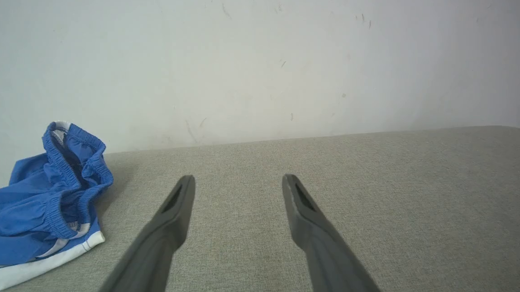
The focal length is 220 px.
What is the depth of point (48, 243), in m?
0.242
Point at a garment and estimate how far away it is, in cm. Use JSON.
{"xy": [38, 230], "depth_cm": 23.9}
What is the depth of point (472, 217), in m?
0.248
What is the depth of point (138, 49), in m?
0.462
